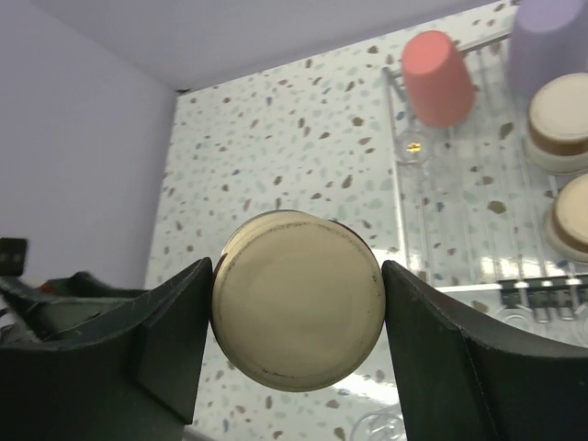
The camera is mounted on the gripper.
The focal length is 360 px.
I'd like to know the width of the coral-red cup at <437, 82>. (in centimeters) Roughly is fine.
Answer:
My estimate is 7 centimeters.
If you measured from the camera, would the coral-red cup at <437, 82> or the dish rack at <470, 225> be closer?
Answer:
The coral-red cup.
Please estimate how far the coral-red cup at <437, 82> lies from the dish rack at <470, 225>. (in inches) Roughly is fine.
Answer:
~7 inches
